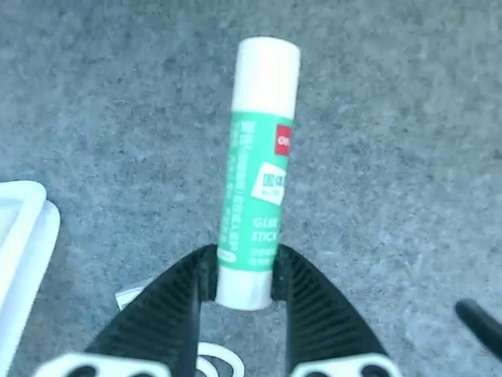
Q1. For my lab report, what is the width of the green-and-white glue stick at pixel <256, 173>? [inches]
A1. Approximately 0.8 in.

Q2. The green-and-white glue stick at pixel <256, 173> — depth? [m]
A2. That's 0.115 m.

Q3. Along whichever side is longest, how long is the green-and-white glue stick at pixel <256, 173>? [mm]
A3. Around 89 mm, longest side.

